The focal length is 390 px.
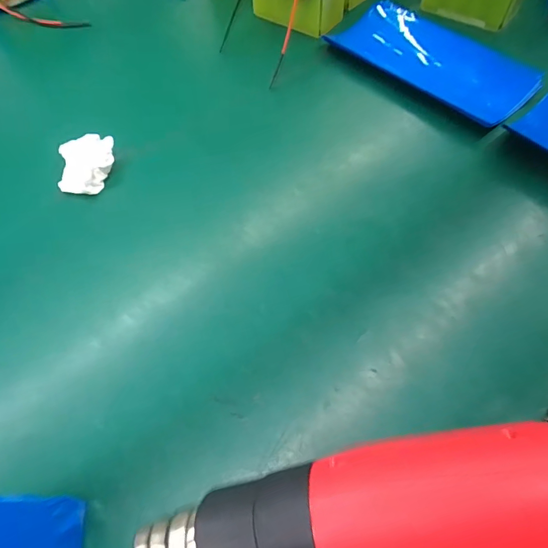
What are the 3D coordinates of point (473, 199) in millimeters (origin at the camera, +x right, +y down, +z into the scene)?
(233, -87, 450)

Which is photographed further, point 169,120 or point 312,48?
point 169,120

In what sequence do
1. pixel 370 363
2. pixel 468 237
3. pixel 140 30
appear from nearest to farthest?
pixel 370 363 < pixel 468 237 < pixel 140 30

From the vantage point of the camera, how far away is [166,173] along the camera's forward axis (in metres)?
0.75

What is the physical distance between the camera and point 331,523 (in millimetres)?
204

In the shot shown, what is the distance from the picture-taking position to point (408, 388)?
35.3cm

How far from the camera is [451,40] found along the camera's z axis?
90.4 cm

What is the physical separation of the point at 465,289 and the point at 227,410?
0.894ft

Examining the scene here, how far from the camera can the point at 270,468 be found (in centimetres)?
32.3

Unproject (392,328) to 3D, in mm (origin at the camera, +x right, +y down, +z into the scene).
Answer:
(116, 54, 378)

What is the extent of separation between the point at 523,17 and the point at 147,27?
0.68 m

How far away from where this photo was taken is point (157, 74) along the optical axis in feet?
2.40

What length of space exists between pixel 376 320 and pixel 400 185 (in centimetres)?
24.5

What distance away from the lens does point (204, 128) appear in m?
0.74

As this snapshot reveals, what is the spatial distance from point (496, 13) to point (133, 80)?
2.083 feet

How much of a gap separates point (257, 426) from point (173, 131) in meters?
0.61

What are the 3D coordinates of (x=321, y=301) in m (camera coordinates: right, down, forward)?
(0.049, 0.028, 0.400)

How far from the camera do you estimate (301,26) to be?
0.61m

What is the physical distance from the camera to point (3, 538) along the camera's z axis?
229 mm

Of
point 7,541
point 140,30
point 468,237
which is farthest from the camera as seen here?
point 140,30

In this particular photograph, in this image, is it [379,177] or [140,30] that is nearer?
[379,177]

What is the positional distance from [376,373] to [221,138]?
549mm

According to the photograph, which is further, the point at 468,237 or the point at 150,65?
the point at 150,65
